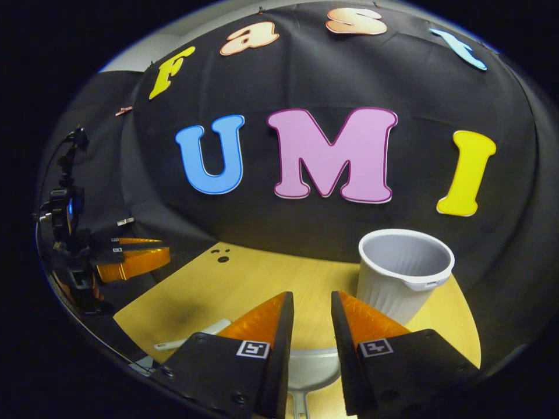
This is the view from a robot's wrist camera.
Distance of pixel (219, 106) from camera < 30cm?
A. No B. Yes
A. No

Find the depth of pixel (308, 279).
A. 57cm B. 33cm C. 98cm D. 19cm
A. 57cm

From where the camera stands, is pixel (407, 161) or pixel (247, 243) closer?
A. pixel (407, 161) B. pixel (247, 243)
A. pixel (407, 161)

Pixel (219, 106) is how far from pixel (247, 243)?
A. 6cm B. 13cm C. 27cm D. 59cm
D. 59cm

